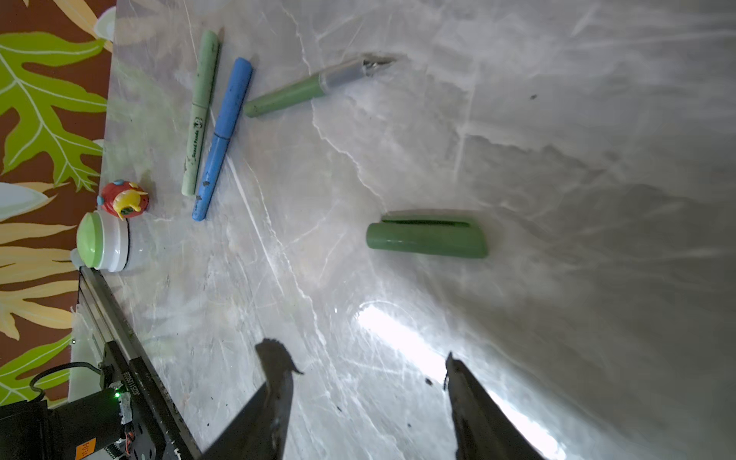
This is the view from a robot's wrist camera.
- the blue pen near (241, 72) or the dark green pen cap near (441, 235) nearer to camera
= dark green pen cap
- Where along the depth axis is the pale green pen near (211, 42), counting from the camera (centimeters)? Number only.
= 22.2
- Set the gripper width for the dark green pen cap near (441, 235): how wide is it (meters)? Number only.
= 0.018
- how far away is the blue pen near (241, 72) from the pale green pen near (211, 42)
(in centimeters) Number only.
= 6.0
